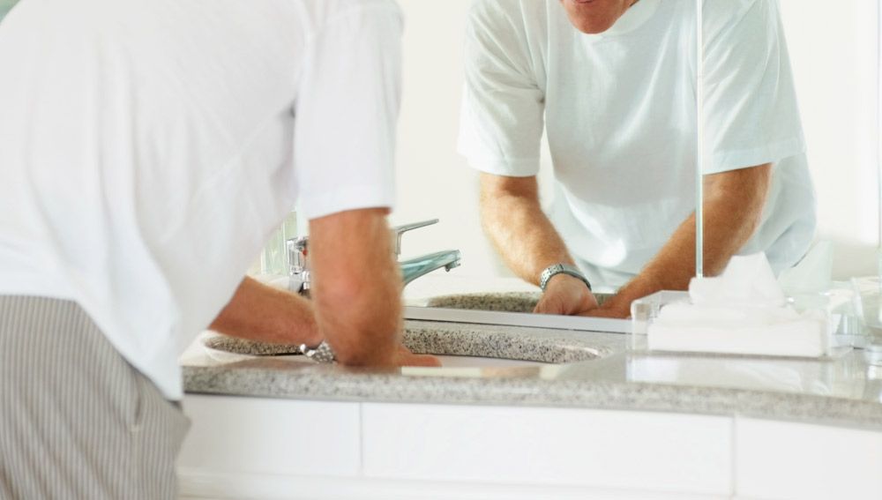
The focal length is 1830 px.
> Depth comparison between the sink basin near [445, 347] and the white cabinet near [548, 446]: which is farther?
the sink basin
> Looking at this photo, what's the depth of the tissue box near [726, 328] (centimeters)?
Approximately 202.8 centimeters.
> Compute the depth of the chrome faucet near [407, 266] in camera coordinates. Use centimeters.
About 239.2 centimeters from the camera.
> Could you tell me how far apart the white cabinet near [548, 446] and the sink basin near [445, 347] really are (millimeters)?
The distance is about 466 millimeters.
